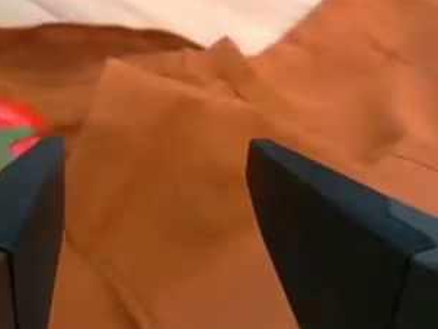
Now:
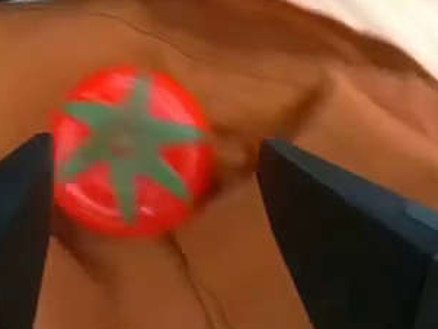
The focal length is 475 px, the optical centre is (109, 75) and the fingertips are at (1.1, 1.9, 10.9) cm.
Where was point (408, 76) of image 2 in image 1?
[182, 50]
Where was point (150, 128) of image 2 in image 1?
out of view
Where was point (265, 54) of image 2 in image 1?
[87, 66]
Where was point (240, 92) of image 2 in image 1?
[74, 97]
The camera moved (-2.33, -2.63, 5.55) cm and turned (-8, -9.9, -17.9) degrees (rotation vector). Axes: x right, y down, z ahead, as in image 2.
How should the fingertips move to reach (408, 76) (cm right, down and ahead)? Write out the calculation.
Match in image 1: (182, 50)
Lens distortion: small
Corrected for the turn = (182, 50) rotated by (8, 9.9, 17.9) degrees = (285, 19)
Parallax in x = 285 - 408 = -123 px
Pixels from centre = 285 - 109 = 176 px
Depth = (focal length * move right - pixels from centre * move ahead) / parallax = (475 * (-2.33) - 176 * 5.55) / (-123) = (-1106.75 - 976.8) / (-123) = -2083.55 / (-123) = 16.9 cm
Right of the camera = (x - centre x) * depth / focal length = (408 - 109) * 16.9 / 475 = 10.6 cm
Down from the camera = (y - centre y) * depth / focal length = (76 - 75) * 16.9 / 475 = 0.0 cm
From the fingertips = (right, down, depth) - fingertips = (10.6, 0.0, 16.9) - (1.1, 1.9, 10.9) = (9.5, -1.9, 6.0) cm
Is that point where the fingertips would close? no
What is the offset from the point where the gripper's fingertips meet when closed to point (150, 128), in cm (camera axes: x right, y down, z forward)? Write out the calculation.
Match in image 1: out of view, so can't triangulate
Depth ≈ 13.8 cm
Right of the camera = (x - centre x) * depth / focal length = (150 - 109) * 13.8 / 475 = 1.2 cm
Down from the camera = (y - centre y) * depth / focal length = (128 - 75) * 13.8 / 475 = 1.5 cm
From the fingertips = (right, down, depth) - fingertips = (1.2, 1.5, 13.8) - (1.1, 1.9, 10.9) = (0.1, -0.4, 2.9) cm
Is that point where the fingertips would close? no
